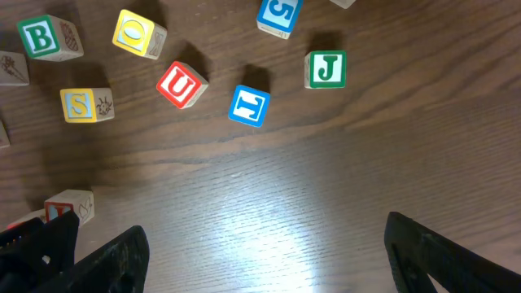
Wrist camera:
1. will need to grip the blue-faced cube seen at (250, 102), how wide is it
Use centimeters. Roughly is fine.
3
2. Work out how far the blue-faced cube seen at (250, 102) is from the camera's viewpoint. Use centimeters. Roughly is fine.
23
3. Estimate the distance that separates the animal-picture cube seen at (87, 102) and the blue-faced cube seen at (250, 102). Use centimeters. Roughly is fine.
14
